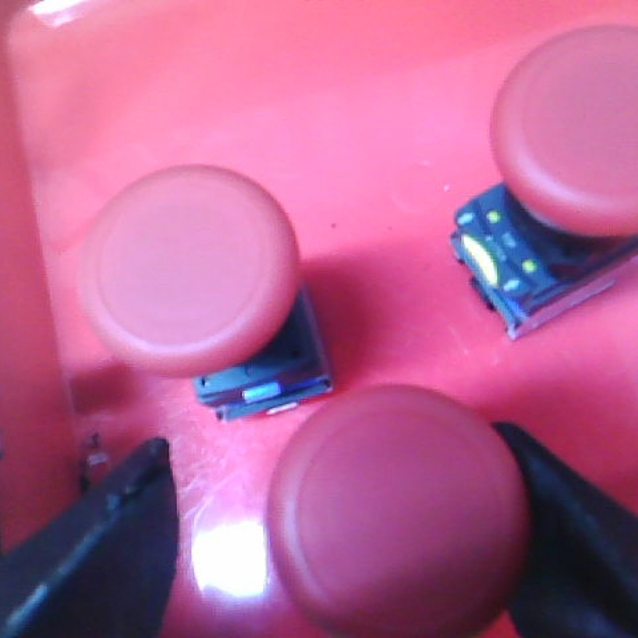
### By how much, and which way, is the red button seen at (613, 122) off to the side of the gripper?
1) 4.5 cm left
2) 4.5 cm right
2)

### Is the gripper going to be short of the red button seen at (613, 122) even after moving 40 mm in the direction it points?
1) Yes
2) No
2)

